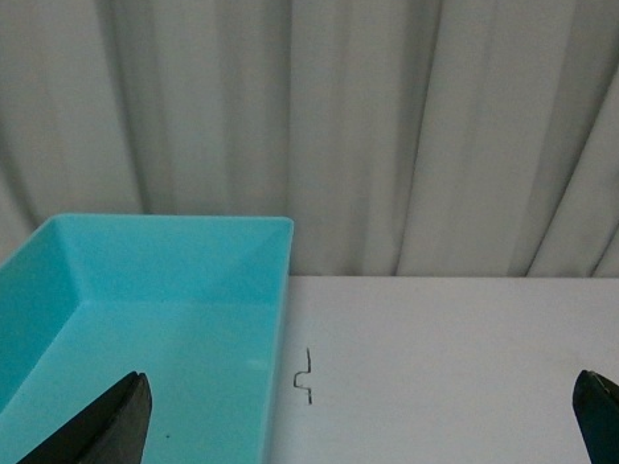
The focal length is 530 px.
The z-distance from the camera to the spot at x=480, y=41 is forty-six centimetres.
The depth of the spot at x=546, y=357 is forty-nine centimetres.
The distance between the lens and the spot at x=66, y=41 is forty-seven centimetres.
